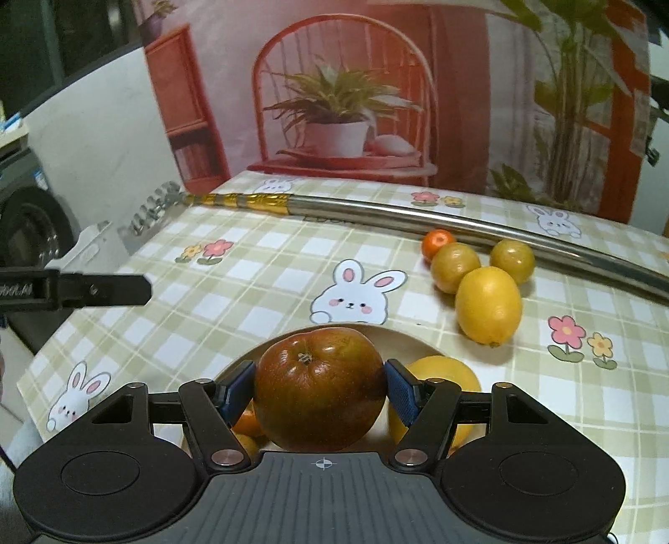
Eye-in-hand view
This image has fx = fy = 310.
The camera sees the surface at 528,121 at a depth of 47.3 cm.
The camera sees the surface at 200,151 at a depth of 80.5 cm.
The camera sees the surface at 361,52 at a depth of 50.6 cm.
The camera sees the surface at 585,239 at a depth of 32.2 cm.
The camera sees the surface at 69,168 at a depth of 101.4 cm.
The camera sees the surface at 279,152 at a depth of 74.4 cm.
